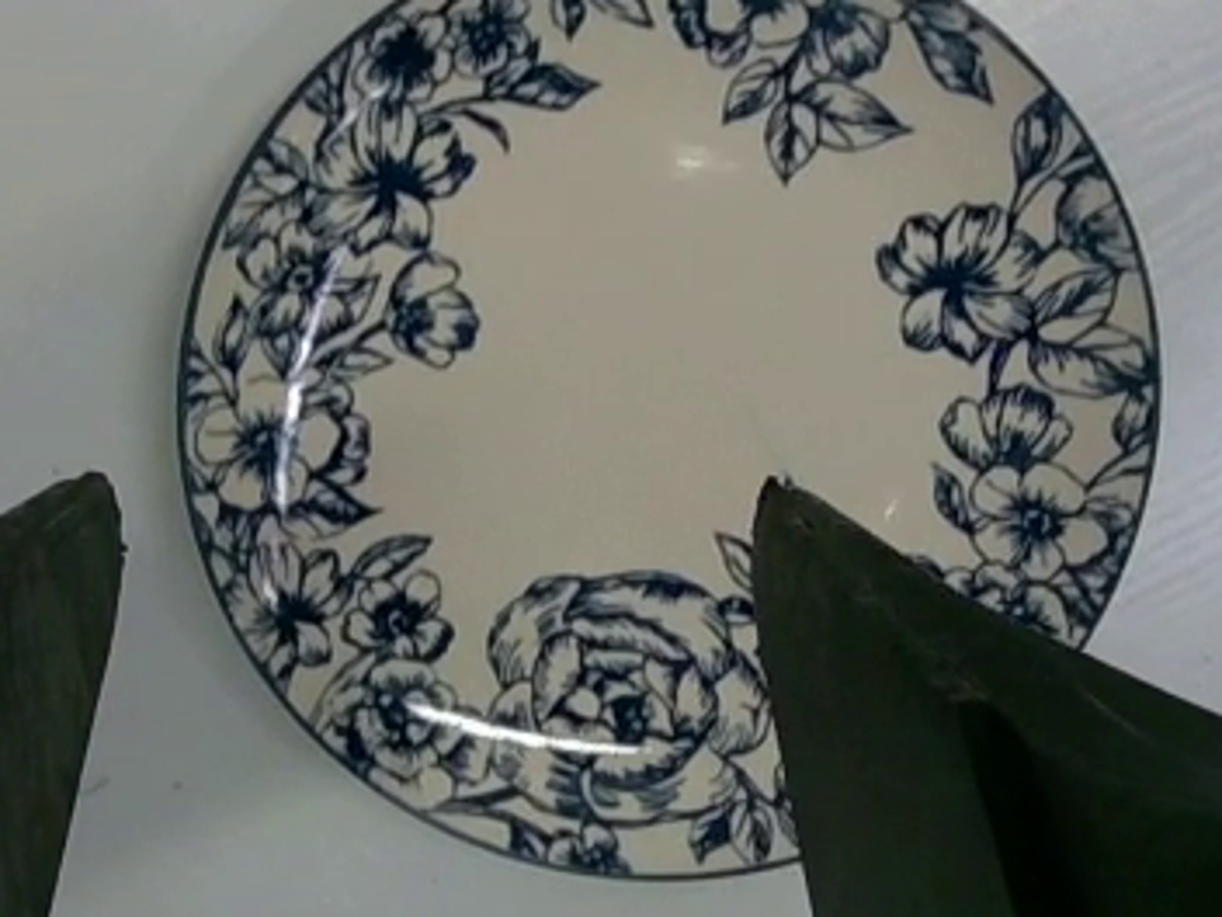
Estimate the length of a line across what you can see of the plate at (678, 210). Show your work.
Real size ≈ 21.4 cm
Edge pixels: (265, 672), (1051, 89)
Apparent size = √((1051 - 265)² + (672 - 89)²) = 979 px
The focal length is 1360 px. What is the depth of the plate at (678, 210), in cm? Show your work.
Depth = focal length × real size / apparent size = 1360 × 21.4 / 979 = 29.7 cm
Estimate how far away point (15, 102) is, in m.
0.31
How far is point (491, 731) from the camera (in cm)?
32.0
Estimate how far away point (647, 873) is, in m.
0.31
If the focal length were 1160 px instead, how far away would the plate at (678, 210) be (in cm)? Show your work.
Depth = focal length × real size / apparent size = 1160 × 21.4 / 979 = 25.4 cm
